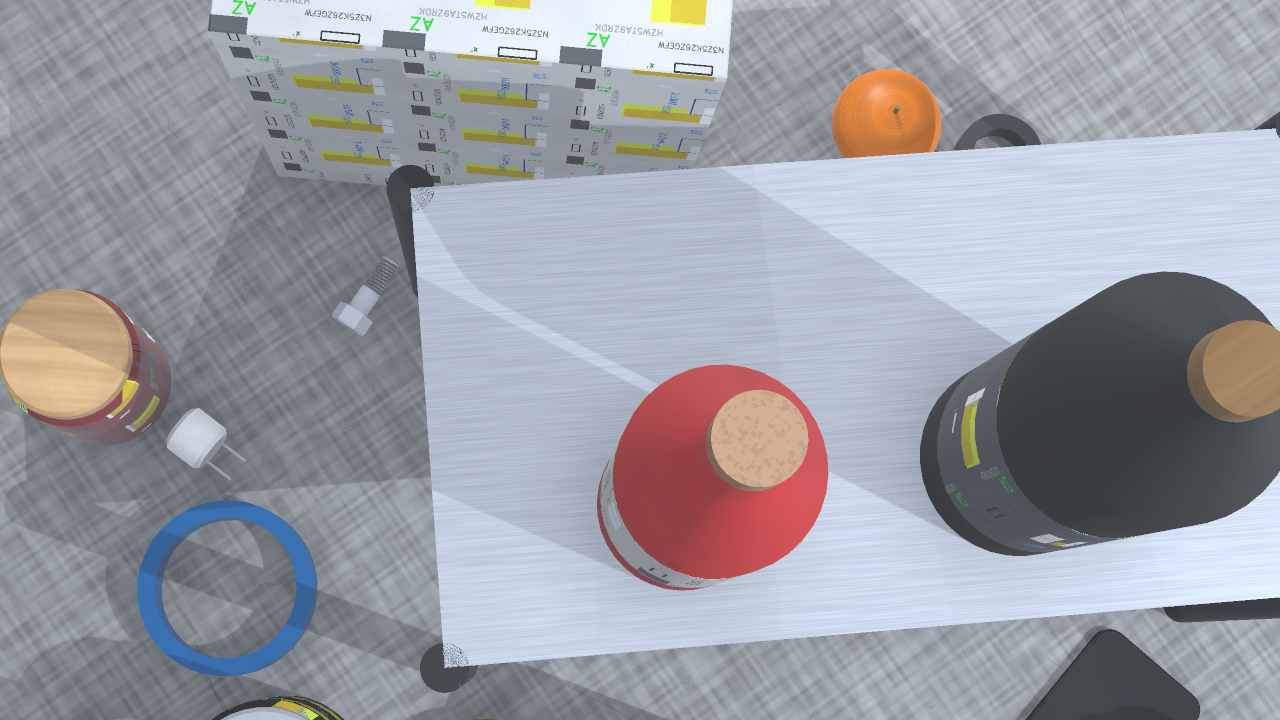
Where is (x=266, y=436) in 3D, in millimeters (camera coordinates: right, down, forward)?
(-208, 43, 1212)

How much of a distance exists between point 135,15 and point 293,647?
370 millimetres

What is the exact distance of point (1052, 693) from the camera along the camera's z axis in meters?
1.21

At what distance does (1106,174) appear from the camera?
99.6 centimetres

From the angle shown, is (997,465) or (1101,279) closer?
(997,465)

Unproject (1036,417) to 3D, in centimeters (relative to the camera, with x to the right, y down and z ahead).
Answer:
(13.8, 2.0, 75.9)

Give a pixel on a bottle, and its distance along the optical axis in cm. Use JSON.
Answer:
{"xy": [1111, 421], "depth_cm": 71.8}

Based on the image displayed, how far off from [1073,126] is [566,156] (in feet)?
1.05

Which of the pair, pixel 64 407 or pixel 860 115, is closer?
pixel 64 407

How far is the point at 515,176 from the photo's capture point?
1.19 m

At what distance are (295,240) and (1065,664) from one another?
0.49 metres

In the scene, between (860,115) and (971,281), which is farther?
(860,115)

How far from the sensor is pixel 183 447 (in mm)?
1185

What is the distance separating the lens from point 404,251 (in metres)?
1.09

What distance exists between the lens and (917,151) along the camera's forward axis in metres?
1.21

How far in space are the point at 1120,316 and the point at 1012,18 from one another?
1.886 ft

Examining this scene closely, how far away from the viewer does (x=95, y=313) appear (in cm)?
108.8

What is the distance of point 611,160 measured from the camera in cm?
113.0
